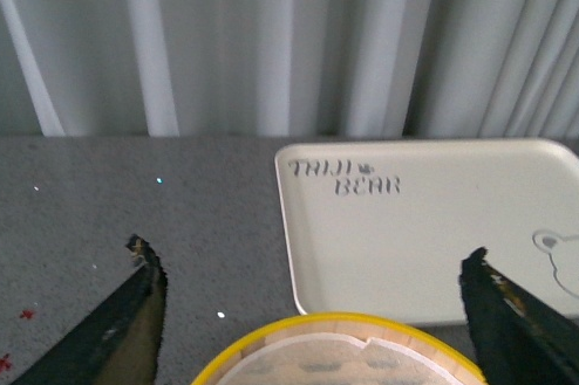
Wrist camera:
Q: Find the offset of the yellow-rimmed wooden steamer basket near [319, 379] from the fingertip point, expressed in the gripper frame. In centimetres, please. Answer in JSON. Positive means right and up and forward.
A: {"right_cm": 3.0, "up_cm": -22.1, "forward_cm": 13.6}
